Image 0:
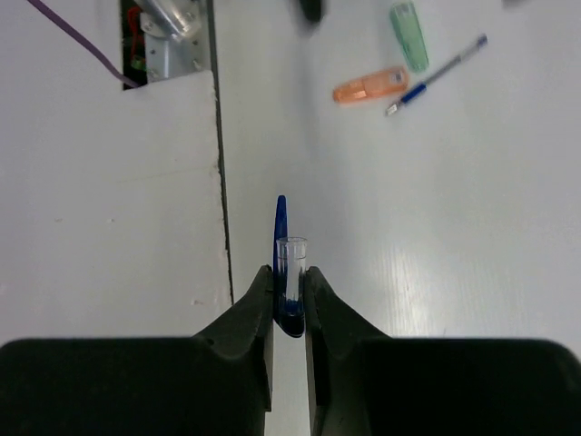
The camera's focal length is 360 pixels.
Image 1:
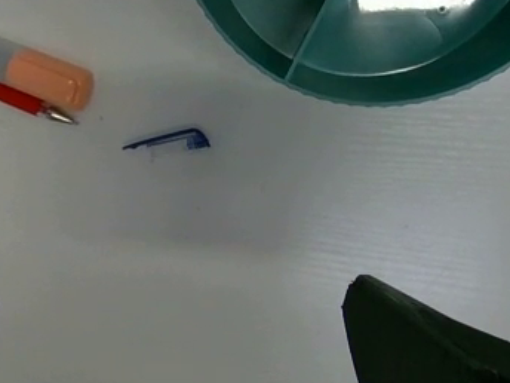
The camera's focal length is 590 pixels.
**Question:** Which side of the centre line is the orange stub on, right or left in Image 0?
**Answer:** Right.

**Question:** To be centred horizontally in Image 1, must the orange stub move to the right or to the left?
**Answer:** Right.

